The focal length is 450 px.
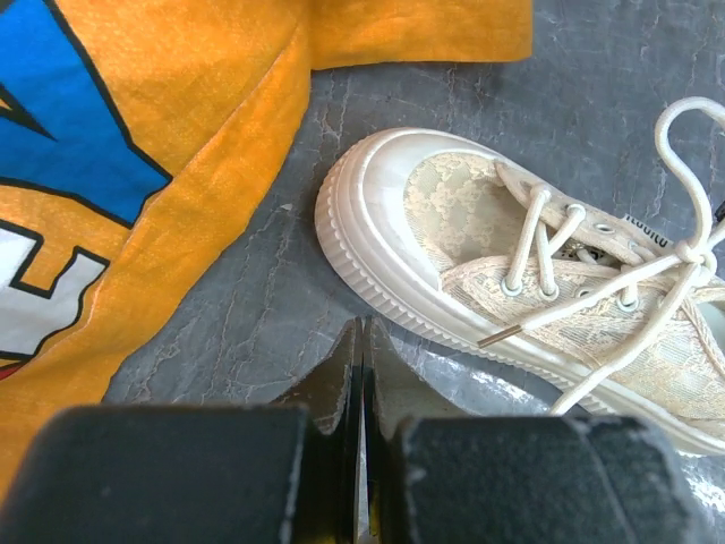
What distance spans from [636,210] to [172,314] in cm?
27.8

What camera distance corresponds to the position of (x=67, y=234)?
13.8cm

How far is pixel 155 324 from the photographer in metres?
0.197

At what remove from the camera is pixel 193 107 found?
154 millimetres

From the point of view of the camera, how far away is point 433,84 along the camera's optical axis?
0.272m

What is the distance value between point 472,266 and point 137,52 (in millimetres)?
144

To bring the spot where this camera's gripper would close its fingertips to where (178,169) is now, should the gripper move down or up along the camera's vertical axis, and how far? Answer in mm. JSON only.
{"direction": "up", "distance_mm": 58}

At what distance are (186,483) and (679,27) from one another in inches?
16.67

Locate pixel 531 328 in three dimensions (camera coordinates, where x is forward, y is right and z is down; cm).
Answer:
(18.8, 6.9, 2.3)

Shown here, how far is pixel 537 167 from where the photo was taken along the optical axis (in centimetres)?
27.4

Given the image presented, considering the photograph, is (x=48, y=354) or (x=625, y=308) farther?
(x=625, y=308)

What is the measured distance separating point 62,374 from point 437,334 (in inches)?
6.14

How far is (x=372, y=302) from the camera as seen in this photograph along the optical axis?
211 mm

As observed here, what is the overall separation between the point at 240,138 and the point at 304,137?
0.066 meters

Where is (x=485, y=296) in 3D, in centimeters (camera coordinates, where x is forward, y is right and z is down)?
(19.1, 5.0, 1.0)

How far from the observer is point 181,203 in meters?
0.177

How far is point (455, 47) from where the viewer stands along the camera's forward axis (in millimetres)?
246

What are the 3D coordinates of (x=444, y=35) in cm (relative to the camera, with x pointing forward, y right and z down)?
(24.2, 4.1, -13.0)

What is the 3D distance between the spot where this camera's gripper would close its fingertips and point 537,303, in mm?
84

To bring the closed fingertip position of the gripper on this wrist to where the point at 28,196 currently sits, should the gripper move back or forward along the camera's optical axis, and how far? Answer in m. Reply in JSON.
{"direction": "back", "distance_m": 0.025}

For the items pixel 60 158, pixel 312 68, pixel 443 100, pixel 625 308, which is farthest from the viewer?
pixel 443 100

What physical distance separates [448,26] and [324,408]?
230mm

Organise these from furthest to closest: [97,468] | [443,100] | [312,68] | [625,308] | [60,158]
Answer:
[443,100], [312,68], [625,308], [60,158], [97,468]

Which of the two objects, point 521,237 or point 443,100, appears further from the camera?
point 443,100

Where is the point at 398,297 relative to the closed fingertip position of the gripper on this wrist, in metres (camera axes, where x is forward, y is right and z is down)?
(0.049, 0.014, -0.008)

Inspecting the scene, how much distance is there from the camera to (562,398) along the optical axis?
18.5 centimetres

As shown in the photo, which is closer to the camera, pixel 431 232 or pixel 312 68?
pixel 431 232
